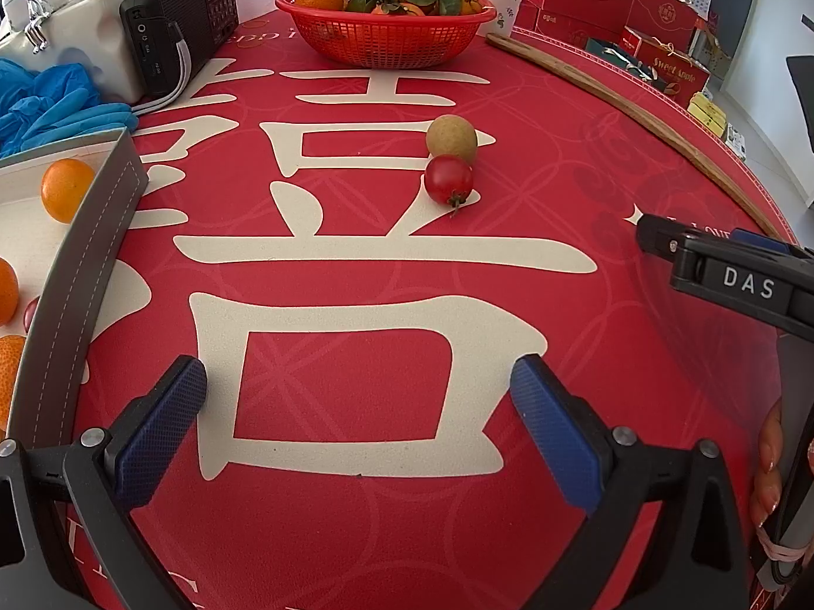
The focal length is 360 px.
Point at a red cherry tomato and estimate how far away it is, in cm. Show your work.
Position in the image: (448, 178)
Endpoints: (425, 169), (471, 190)
Apparent span = √((471 - 425)² + (190 - 169)²) = 51 px
True span ≈ 2.1 cm
Distance = focal length · true span / apparent span = 360 · 2.1 / 51 = 14.8 cm
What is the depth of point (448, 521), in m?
0.084
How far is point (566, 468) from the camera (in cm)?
6.5
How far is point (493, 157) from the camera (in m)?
0.178
